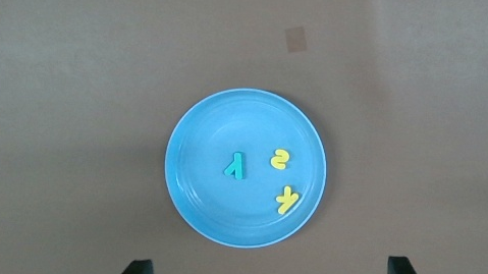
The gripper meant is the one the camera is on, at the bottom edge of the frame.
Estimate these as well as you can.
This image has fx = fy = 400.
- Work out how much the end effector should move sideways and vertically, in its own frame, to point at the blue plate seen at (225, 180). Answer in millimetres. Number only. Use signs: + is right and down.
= -82, 49
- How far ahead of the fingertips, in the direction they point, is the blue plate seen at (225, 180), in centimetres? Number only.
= 33.5
